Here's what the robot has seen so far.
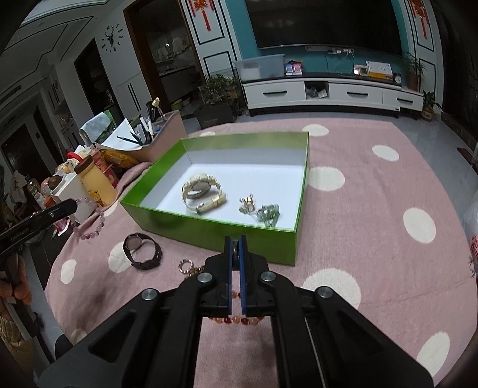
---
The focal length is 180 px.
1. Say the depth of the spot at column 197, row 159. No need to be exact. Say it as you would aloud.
Sixteen inches.
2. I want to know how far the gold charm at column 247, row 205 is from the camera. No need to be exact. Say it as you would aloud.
Eleven inches.
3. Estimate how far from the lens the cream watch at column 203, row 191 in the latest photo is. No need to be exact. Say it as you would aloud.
Thirteen inches.
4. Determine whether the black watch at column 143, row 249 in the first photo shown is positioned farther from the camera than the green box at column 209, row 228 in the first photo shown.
Yes.
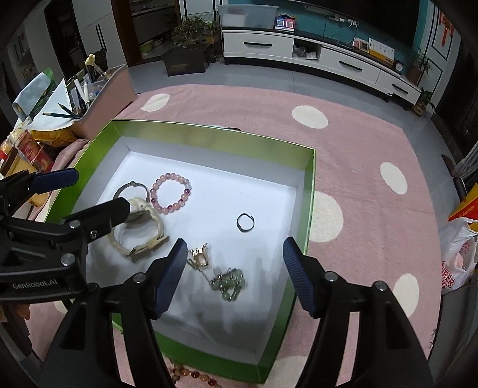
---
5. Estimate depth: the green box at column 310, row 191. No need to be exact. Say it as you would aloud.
Six inches.
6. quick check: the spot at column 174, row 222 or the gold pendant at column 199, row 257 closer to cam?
The gold pendant at column 199, row 257.
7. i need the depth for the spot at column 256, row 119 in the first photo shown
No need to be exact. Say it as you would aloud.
Sixty-nine inches.
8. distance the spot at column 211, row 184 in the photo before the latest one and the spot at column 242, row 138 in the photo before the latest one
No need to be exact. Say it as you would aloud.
Four inches.
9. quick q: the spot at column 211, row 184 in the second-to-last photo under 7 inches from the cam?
No.
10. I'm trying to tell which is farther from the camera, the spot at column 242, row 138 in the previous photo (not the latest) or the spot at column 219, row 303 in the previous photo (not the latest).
The spot at column 242, row 138 in the previous photo (not the latest).
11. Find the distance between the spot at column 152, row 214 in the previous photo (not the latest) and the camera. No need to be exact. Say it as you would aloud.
Nine inches.
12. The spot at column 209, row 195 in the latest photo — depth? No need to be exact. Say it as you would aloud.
Nine inches.
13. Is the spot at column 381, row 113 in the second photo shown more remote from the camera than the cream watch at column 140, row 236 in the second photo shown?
Yes.
